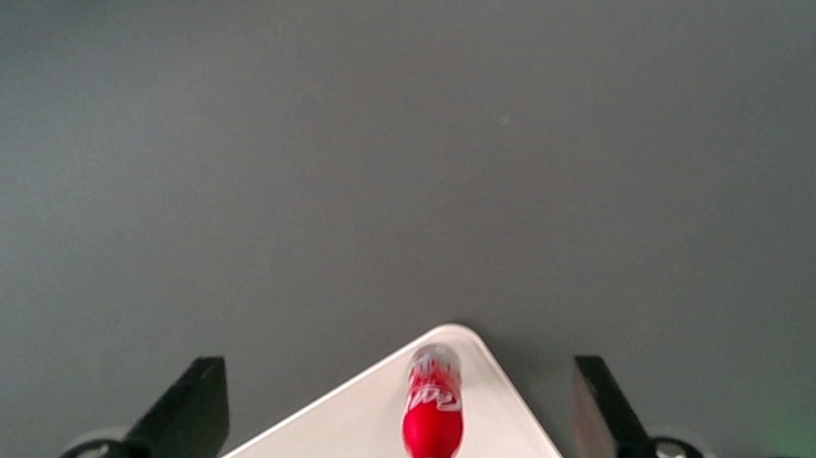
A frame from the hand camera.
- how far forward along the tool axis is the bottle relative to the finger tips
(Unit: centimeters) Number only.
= 26.4
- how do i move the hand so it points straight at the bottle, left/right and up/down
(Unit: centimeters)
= 0.9 right, 17.5 down
